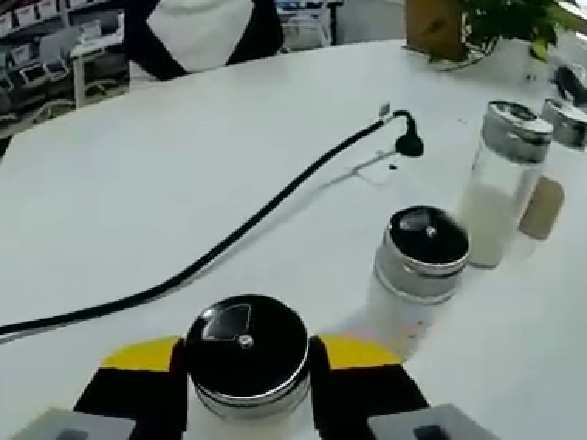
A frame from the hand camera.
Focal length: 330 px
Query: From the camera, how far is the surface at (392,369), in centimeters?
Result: Depth: 8.6 cm.
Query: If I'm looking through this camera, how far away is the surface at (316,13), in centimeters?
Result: It's about 290.4 cm away.
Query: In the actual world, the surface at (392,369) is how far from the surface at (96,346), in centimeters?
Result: About 19.3 cm apart.
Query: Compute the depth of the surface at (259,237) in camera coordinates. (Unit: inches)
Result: Roughly 11.4 in.
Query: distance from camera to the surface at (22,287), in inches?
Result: I'd estimate 8.0 in.
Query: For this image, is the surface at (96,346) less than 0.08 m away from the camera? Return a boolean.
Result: False
